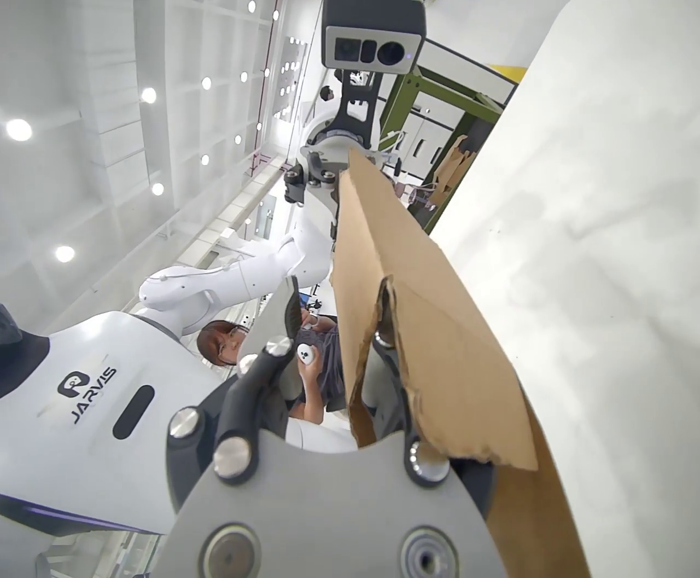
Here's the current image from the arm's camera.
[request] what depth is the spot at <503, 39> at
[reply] 155.4 centimeters
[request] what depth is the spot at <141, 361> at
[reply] 35.4 centimeters
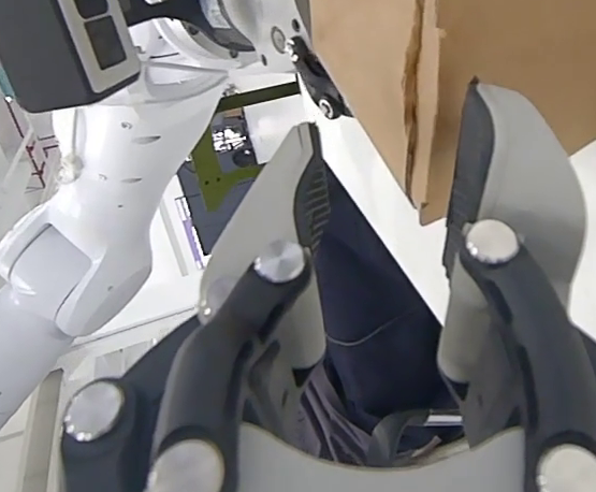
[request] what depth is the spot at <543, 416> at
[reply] 6.5 centimeters
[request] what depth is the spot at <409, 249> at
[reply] 45.6 centimeters
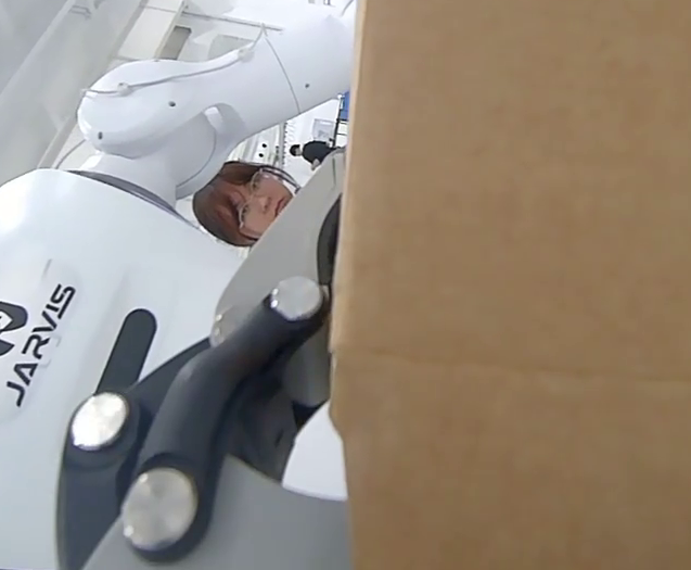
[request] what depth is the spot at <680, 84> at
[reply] 6.7 centimeters
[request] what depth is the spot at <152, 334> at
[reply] 37.1 centimeters
